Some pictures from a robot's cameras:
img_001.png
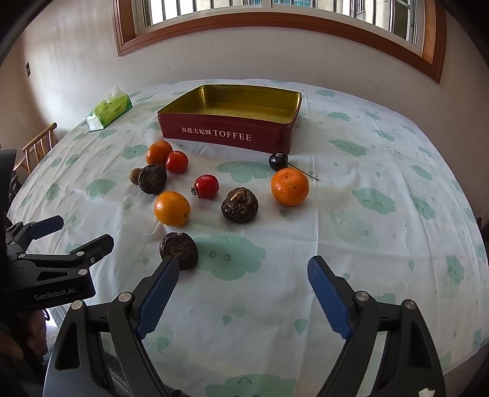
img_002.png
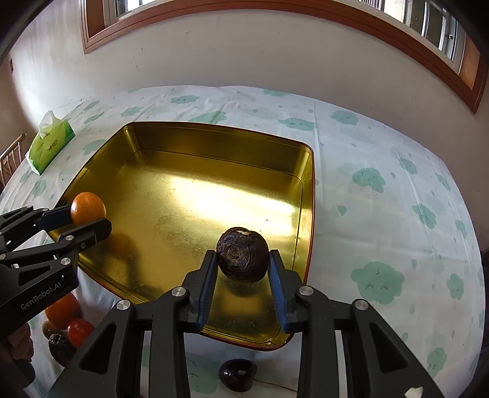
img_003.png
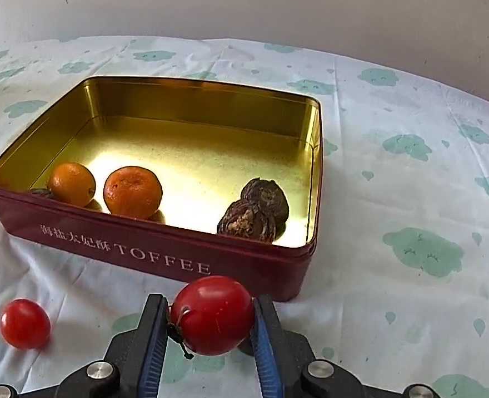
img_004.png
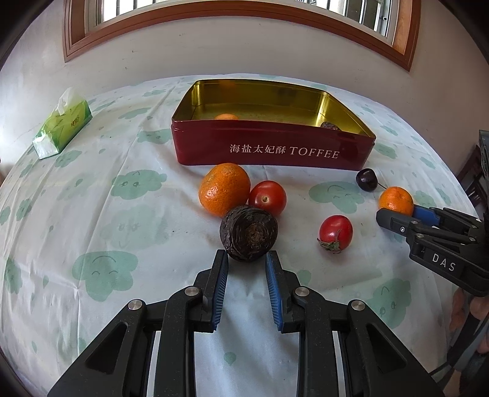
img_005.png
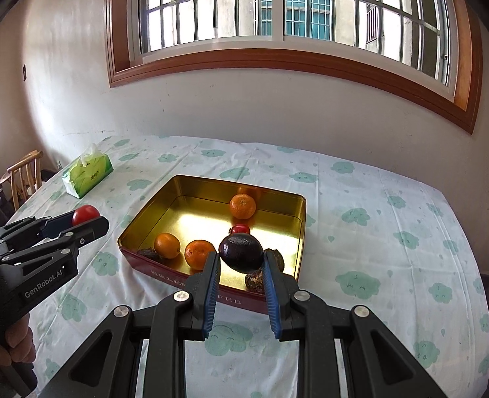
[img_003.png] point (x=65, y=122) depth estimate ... 29.5 cm
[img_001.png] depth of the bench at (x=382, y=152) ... 28.0 cm
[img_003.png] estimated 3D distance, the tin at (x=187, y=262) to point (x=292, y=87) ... 30.5 cm
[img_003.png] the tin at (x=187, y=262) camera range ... 19.5 cm
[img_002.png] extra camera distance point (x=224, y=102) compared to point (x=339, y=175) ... 10.7 cm
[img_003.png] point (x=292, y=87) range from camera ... 42.1 cm
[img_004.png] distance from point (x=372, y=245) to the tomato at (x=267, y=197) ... 11.0 cm
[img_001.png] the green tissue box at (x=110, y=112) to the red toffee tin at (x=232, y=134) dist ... 42.0 cm
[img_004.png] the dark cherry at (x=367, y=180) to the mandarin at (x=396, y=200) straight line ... 4.4 cm
